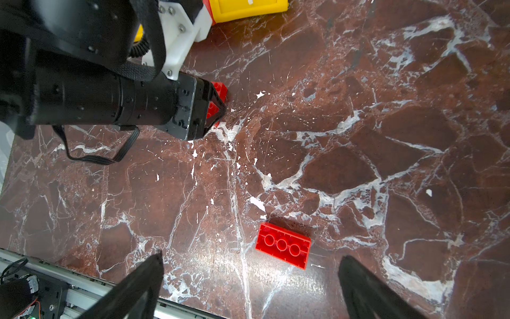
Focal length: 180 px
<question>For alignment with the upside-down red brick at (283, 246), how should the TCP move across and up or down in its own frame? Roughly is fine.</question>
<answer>4cm right, then 10cm down.</answer>
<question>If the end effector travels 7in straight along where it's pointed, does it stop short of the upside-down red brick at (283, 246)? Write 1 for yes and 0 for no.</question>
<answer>0</answer>
